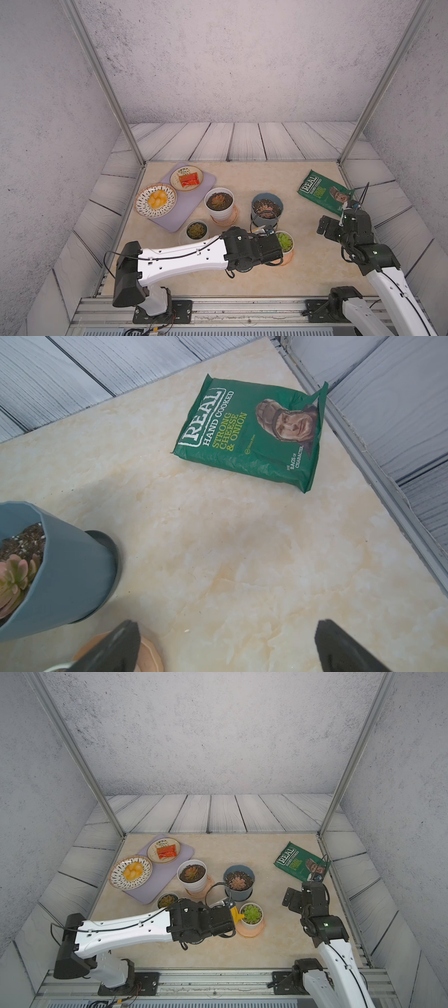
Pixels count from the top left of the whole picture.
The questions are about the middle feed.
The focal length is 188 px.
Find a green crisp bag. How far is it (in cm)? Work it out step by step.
Pixel: (249, 431)
Endpoints: (193, 403), (319, 439)
Size in the image = √((319 − 193)² + (439 − 403)²) = 131 px
Actual size ≈ 24.1 cm
Distance from the camera = focal length × actual size ÷ size in the image = 188 × 24.1 ÷ 131 = 34.6 cm
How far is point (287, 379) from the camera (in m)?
0.392
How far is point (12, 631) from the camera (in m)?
0.167
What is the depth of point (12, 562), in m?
0.206
